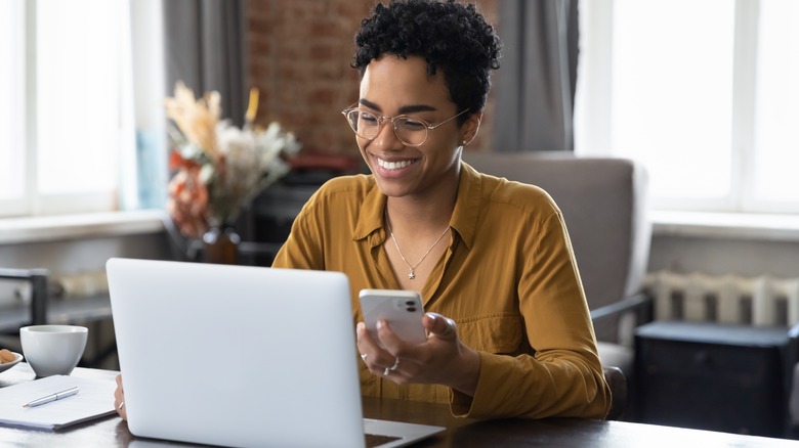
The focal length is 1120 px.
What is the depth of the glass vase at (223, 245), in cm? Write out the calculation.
Opposite edges: (221, 226), (221, 264)
True size across the view ≈ 14.0 cm
Size in the image = 264 − 226 = 38 px
Distance = focal length × true size / size in the image = 1120 × 14.0 / 38 = 412.6 cm
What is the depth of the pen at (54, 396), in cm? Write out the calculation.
Opposite edges: (23, 406), (79, 389)
True size across the view ≈ 9.3 cm
Size in the image = √((79 − 23)² + (406 − 389)²) = 59 px
Distance = focal length × true size / size in the image = 1120 × 9.3 / 59 = 176.5 cm
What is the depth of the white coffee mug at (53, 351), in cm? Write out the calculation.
Opposite edges: (20, 342), (86, 342)
True size across the view ≈ 11.6 cm
Size in the image = 86 − 20 = 66 px
Distance = focal length × true size / size in the image = 1120 × 11.6 / 66 = 196.8 cm
